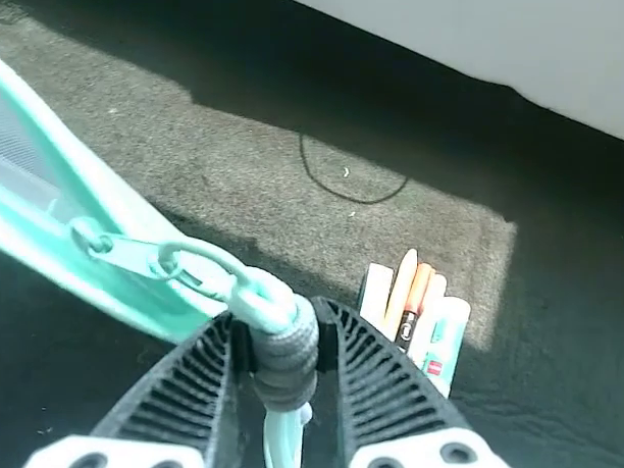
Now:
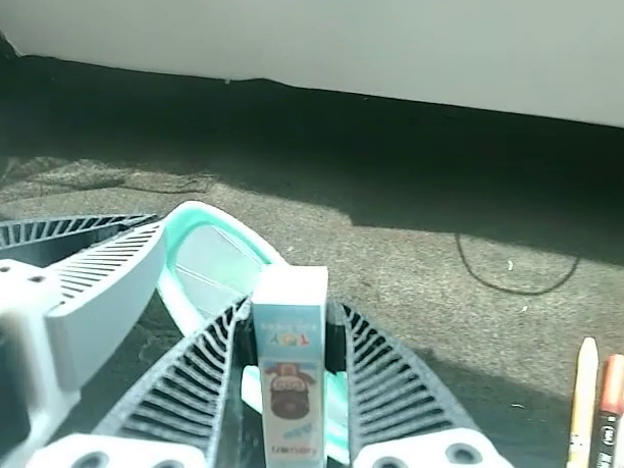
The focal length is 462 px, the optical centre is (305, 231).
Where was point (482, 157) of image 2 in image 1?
[340, 67]
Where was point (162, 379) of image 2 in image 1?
on the gripper
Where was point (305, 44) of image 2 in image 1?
out of view
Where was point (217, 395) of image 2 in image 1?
on the gripper
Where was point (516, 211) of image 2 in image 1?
[361, 124]
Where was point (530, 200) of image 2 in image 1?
[376, 117]
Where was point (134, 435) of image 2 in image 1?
on the gripper
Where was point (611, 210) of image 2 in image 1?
[442, 141]
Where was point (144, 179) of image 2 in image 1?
out of view
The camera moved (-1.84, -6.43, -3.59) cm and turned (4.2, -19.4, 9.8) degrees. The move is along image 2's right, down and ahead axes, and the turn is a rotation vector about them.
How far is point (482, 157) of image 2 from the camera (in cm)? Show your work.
In image 1: (340, 67)
Lens distortion: small
Without the rotation = (340, 67) rotated by (-4.2, 19.4, -9.8) degrees = (476, 76)
Parallax in y = 76 − 157 = -81 px
Pixels from centre = 76 − 231 = -155 px
Depth = (focal length × move down − pixels from centre × move ahead) ÷ parallax = (462 × (-6.43) − (-155) × (-3.59)) ÷ (-81) = (-2970.66 − 556.45) ÷ (-81) = -3527.11 ÷ (-81) = 43.5 cm
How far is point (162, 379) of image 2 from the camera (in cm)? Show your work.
In image 1: it moves with the camera, so can't triangulate
Estimated depth ≈ 9.7 cm
